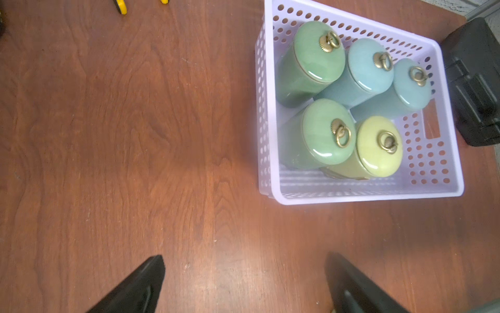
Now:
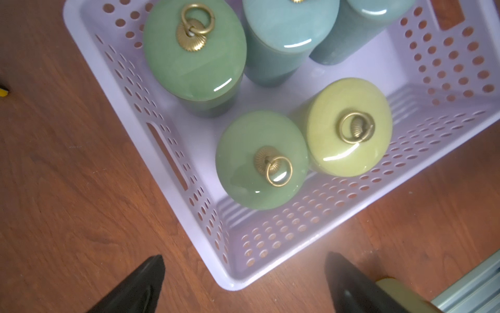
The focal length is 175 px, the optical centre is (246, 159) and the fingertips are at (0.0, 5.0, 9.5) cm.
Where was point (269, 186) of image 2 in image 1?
[334, 143]
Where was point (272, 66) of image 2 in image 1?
[344, 93]
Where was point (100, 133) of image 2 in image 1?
[207, 65]
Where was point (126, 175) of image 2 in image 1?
[207, 101]
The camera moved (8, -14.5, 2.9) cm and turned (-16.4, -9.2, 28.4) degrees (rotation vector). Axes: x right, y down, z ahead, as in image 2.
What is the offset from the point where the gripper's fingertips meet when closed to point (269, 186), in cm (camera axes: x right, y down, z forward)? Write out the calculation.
Same point in image 1: (334, 143)
Lens distortion: small
Corrected for the turn = (334, 143) rotated by (16.4, 9.2, -28.4) degrees = (348, 28)
Shift in y = 28 - 186 = -158 px
Pixels from centre = 28 - 159 = -131 px
Depth = (focal length × move down - pixels from centre × move ahead) / shift = (175 × (-14.5) - (-131) × 2.9) / (-158) = (-2537.5 - (-379.9)) / (-158) = -2157.6 / (-158) = 13.7 cm
Right of the camera = (x - centre x) × depth / focal length = (269 - 246) × 13.7 / 175 = 1.8 cm
Down from the camera = (y - centre y) × depth / focal length = (186 - 159) × 13.7 / 175 = 2.1 cm
Offset = (right, down, depth) - fingertips = (1.8, 2.1, 13.7) - (0.0, 5.0, 9.5) = (1.8, -2.9, 4.2) cm
Between the fingers? no
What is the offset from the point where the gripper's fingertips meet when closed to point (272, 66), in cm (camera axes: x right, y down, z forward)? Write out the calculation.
Same point in image 1: (344, 93)
Lens distortion: small
Corrected for the turn = (344, 93) rotated by (16.4, 9.2, -28.4) degrees = (337, -49)
Shift in y = -49 - 66 = -115 px
Pixels from centre = -49 - 159 = -208 px
Depth = (focal length × move down - pixels from centre × move ahead) / shift = (175 × (-14.5) - (-208) × 2.9) / (-115) = (-2537.5 - (-603.2)) / (-115) = -1934.3 / (-115) = 16.8 cm
Right of the camera ≈ 2.5 cm
Down from the camera ≈ -8.4 cm
Offset = (right, down, depth) - fingertips = (2.5, -8.4, 16.8) - (0.0, 5.0, 9.5) = (2.5, -13.4, 7.3) cm
Between the fingers? no
